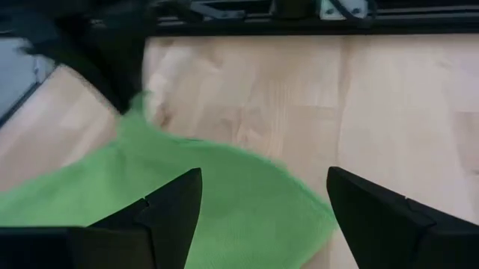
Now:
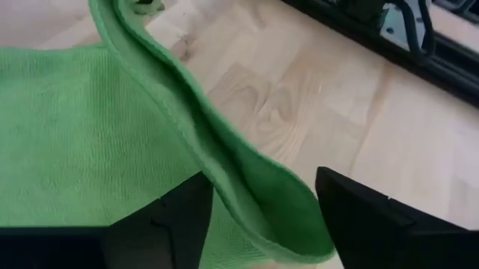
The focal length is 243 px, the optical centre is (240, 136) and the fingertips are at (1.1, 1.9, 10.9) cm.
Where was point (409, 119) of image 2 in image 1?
[383, 79]
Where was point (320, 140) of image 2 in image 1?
[299, 136]
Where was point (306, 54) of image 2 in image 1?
[264, 68]
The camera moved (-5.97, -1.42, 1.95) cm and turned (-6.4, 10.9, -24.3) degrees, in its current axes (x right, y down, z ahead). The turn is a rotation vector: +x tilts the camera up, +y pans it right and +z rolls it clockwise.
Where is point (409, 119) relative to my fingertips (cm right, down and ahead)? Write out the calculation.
Same point in image 1: (383, 79)
Lens distortion: small
Corrected for the turn = (383, 79) rotated by (6.4, -10.9, 24.3) degrees = (344, 108)
Parallax in x = 344 − 409 = -65 px
Pixels from centre = 344 − 240 = 104 px
Depth = (focal length × move right − pixels from centre × move ahead) ÷ parallax = (243 × (-5.97) − 104 × 1.95) ÷ (-65) = (-1450.71 − 202.8) ÷ (-65) = -1653.51 ÷ (-65) = 25.4 cm
Right of the camera ≈ 17.9 cm
Down from the camera ≈ -1.7 cm
From the fingertips = (right, down, depth) − fingertips = (17.9, -1.7, 25.4) − (1.1, 1.9, 10.9) = (16.8, -3.6, 14.5) cm
Between the fingers? no
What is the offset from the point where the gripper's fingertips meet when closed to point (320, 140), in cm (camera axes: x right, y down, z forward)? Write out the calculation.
Same point in image 1: (299, 136)
Lens distortion: small
Corrected for the turn = (299, 136) rotated by (6.4, -10.9, 24.3) degrees = (254, 124)
Parallax in x = 254 − 320 = -66 px
Pixels from centre = 254 − 240 = 14 px
Depth = (focal length × move right − pixels from centre × move ahead) ÷ parallax = (243 × (-5.97) − 14 × 1.95) ÷ (-66) = (-1450.71 − 27.3) ÷ (-66) = -1478.01 ÷ (-66) = 22.4 cm
Right of the camera = (x − centre x) × depth ÷ focal length = (320 − 240) × 22.4 ÷ 243 = 7.4 cm
Down from the camera = (y − centre y) × depth ÷ focal length = (140 − 136) × 22.4 ÷ 243 = 0.4 cm
From the fingertips = (right, down, depth) − fingertips = (7.4, 0.4, 22.4) − (1.1, 1.9, 10.9) = (6.3, -1.5, 11.5) cm
Between the fingers? no
